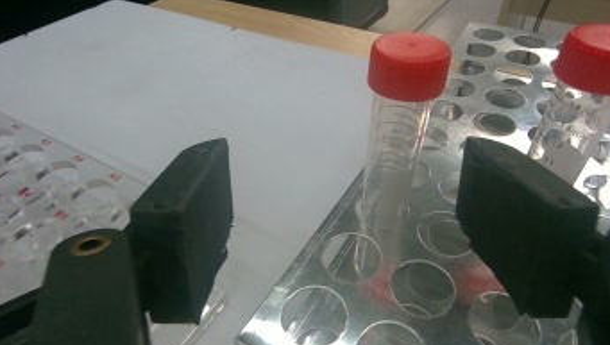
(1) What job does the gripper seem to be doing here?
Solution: It seems to be picking up or placing a tube at the rack.
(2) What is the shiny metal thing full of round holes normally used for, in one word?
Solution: Holding
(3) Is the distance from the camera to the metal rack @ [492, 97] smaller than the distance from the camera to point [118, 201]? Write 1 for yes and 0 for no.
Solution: 0
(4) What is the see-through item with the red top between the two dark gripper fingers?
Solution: It is a clear tube with a red screw cap.
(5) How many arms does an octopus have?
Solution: An octopus has eight arms.
